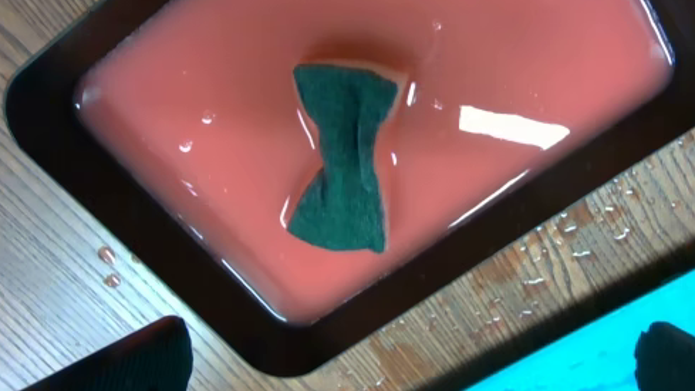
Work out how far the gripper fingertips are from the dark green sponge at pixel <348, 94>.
13.2 centimeters.

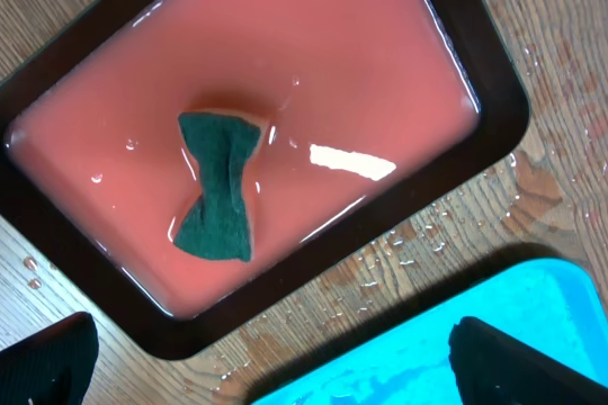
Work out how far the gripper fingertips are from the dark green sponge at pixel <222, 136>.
13.1 centimeters.

